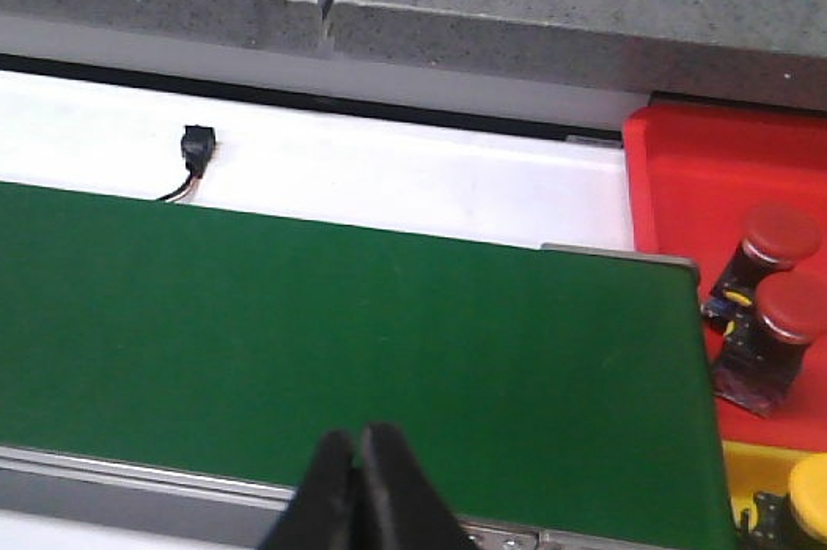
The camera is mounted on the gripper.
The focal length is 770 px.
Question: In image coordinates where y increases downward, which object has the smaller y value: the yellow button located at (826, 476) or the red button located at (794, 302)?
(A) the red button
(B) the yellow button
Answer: A

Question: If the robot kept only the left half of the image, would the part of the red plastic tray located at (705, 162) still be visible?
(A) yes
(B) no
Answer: B

